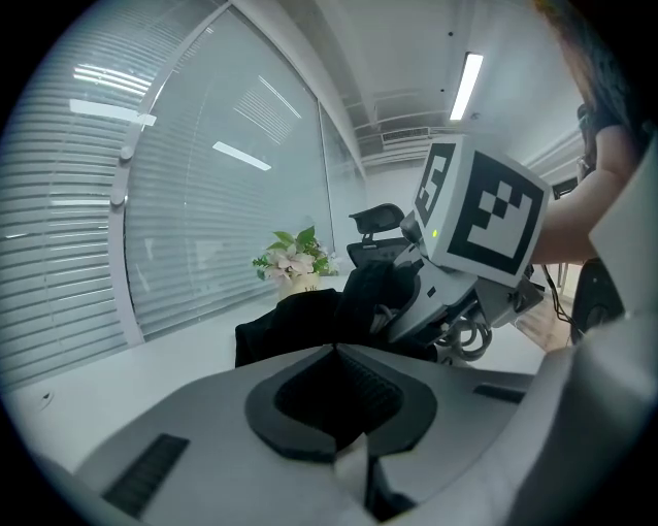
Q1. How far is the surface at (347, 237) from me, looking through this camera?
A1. Depth: 144.6 cm.

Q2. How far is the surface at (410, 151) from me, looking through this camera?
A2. Depth: 246.1 cm.

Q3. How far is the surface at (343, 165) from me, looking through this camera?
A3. Depth: 165.1 cm.

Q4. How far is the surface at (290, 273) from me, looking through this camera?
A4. Depth: 37.9 cm.

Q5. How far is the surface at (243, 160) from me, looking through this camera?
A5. Depth: 45.3 cm.

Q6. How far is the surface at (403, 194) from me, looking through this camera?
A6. Depth: 289.7 cm.

